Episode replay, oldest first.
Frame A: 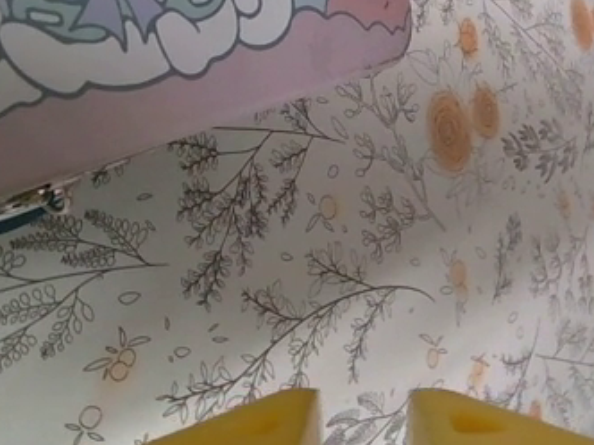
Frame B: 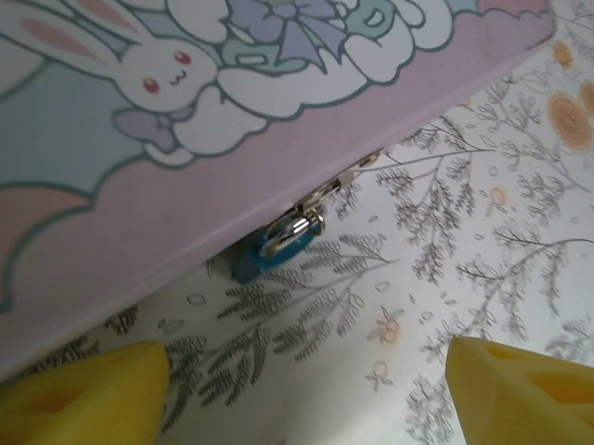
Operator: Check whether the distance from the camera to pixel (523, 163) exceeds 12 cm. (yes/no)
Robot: Yes.
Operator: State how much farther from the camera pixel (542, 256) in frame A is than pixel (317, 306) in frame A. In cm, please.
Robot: 14.3 cm.
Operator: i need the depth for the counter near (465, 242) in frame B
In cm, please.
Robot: 16.5 cm.
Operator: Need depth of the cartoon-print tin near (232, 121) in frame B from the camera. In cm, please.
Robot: 5.2 cm.
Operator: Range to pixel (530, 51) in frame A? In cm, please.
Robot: 39.8 cm.
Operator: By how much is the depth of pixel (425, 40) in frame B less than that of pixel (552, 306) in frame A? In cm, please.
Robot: 31.8 cm.
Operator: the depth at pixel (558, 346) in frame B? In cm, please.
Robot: 16.9 cm.
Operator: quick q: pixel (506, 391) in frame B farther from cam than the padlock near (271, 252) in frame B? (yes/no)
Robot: No.
